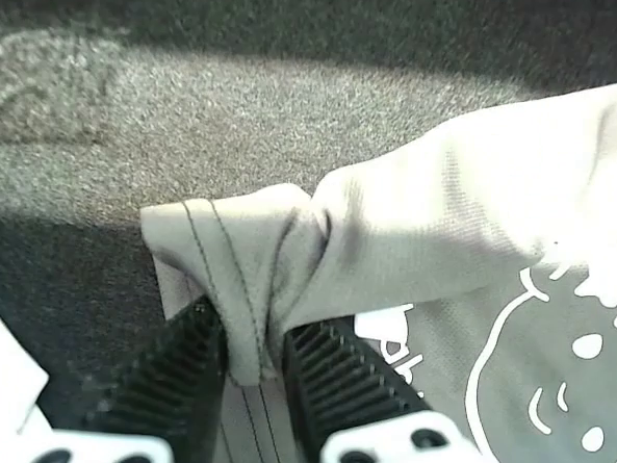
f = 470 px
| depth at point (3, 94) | 138 mm |
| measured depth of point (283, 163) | 149 mm |
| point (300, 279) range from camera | 119 mm |
